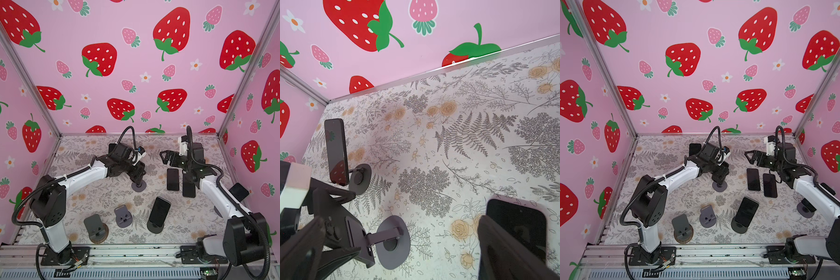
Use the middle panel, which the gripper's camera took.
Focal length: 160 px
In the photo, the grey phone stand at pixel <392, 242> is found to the left of the gripper.
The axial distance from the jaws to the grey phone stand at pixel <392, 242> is 13.1 centimetres.
